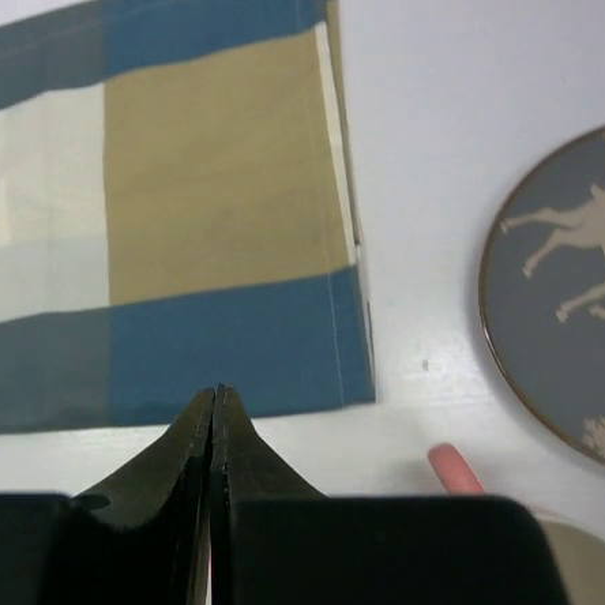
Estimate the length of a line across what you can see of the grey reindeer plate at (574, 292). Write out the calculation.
Actual size: about 18.0 cm
Opposite edges: (574, 141), (574, 446)
Size in the image = 446 - 141 = 305 px
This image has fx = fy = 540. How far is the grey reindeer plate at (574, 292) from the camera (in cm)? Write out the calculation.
Distance from the camera = focal length * actual size / size in the image = 540 * 18.0 / 305 = 31.9 cm
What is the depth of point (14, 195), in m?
0.443
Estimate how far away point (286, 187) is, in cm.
38.1
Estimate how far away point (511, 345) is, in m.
0.313
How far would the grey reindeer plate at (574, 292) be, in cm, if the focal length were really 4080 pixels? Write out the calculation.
Distance from the camera = focal length * actual size / size in the image = 4080 * 18.0 / 305 = 240.8 cm
